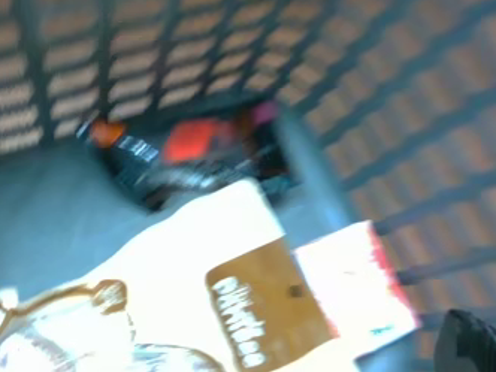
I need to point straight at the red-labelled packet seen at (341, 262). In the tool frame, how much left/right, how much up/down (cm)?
Right by 9.7 cm, down by 12.5 cm
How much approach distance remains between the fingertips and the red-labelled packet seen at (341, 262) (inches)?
7.5 in
